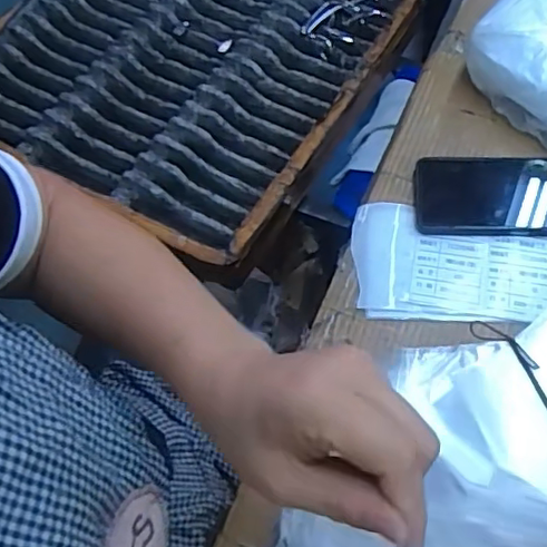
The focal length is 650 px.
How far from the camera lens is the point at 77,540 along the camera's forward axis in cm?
30.2

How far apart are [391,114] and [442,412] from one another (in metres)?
0.59

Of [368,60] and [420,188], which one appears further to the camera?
[368,60]

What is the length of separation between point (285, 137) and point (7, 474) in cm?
68.2

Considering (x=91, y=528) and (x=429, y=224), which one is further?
(x=429, y=224)

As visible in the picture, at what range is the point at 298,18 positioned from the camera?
965 mm

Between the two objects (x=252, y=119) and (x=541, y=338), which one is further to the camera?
(x=252, y=119)

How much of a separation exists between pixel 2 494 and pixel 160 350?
10.0 centimetres

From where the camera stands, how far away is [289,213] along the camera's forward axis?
880mm

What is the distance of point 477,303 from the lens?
1.700ft

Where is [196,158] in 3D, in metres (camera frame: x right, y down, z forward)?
(-0.100, -0.154, 0.872)

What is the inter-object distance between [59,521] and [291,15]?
0.84m

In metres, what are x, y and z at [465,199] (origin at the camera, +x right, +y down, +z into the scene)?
(0.168, -0.064, 0.553)

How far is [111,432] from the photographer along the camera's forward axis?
35.7 cm

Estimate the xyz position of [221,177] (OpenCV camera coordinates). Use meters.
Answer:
(-0.068, -0.128, 0.870)

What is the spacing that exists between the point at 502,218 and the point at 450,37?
0.24 m

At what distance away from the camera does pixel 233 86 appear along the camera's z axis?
917mm

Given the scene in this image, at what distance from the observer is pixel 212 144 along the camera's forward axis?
2.914 ft

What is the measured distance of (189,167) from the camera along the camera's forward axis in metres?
0.86

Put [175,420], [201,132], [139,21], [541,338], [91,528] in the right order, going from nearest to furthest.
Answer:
1. [91,528]
2. [541,338]
3. [175,420]
4. [201,132]
5. [139,21]

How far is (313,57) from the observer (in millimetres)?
952

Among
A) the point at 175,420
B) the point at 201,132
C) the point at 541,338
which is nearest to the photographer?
the point at 541,338

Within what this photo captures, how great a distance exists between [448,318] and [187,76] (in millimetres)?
611
